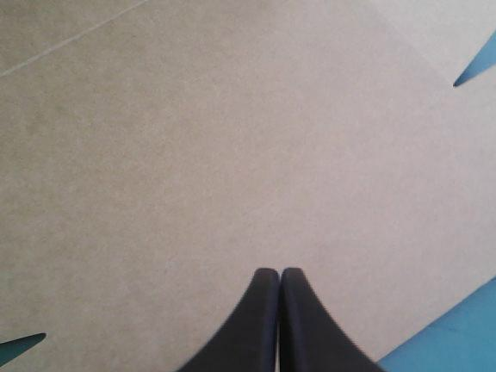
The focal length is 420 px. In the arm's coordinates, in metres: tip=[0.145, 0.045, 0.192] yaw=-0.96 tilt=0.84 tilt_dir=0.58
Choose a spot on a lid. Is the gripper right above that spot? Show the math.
Lid: pixel (215, 154)
Where the gripper would land: (267, 348)
Gap right in the image ≈ -0.035 m
Gap up in the image ≈ 0.116 m
Image right, in the arm's axes = (cos(yaw), sin(yaw)) = (cos(-0.96), sin(-0.96)) = (0.574, -0.819)
Image up, in the arm's axes = (-sin(yaw), cos(yaw)) = (0.819, 0.574)
Move = gap right × image right + gap up × image up = -0.035 × (0.574, -0.819) + 0.116 × (0.819, 0.574) = (0.075, 0.095) m
Goal = tip + move = (0.145, 0.045) + (0.075, 0.095) = (0.220, 0.140) m
Length of the move = √(0.075² + 0.095²) = 0.121 m
Lined up (within 0.02 m)? 0.121 ≥ 0.02, so no
